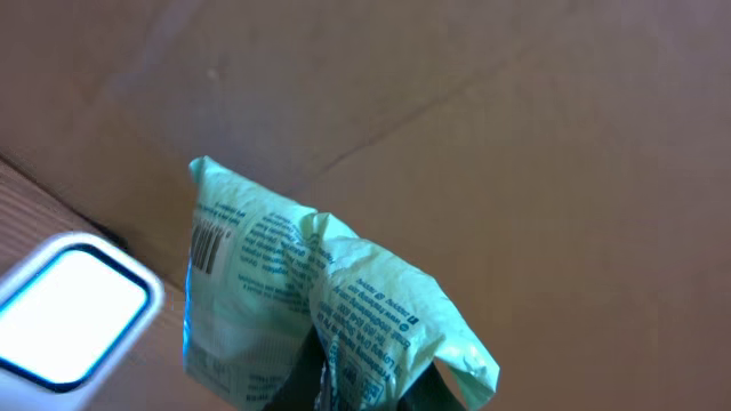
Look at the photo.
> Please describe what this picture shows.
The picture shows a crumpled, pale green printed packet at the dark fingers of a gripper, in front of a large brown surface, with a white-framed object with a bright face at the lower left.
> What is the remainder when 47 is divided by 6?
Five.
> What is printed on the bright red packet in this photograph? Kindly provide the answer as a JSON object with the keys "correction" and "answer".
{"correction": "The packet is pale green, not bright red.", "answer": "Lines of small dark text and a barcode are printed on it."}
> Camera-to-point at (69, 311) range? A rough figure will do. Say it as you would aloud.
Ten inches.
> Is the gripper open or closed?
Closed on an item.
